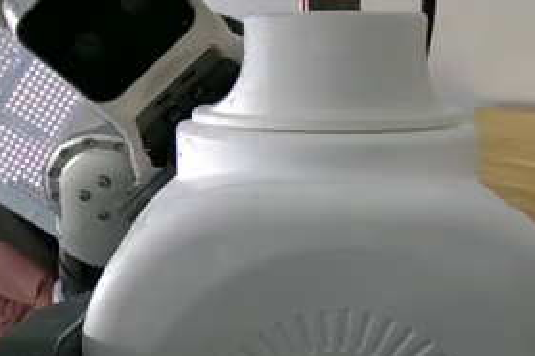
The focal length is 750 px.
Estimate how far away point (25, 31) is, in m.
0.187
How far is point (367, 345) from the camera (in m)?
0.079
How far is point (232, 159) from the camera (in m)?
0.085
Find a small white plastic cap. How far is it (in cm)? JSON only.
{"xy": [321, 71], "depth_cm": 8.3}
